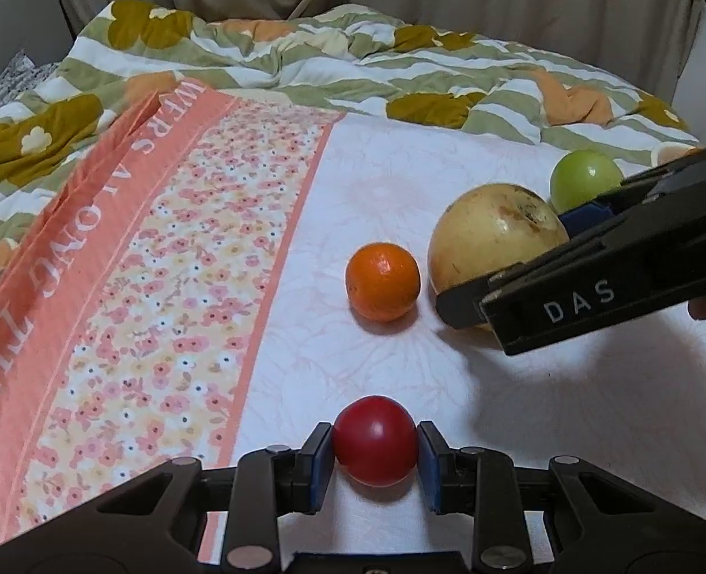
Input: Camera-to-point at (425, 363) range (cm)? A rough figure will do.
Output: 20 cm
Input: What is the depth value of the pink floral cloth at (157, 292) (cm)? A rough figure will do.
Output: 23 cm
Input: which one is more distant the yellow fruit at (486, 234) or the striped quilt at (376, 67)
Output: The striped quilt
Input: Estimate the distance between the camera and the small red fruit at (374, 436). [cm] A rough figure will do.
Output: 13 cm
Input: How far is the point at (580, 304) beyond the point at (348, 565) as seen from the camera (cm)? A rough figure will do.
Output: 5 cm
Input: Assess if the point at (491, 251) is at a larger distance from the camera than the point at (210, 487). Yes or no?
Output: Yes
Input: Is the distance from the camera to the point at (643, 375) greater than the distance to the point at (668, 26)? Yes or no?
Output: No
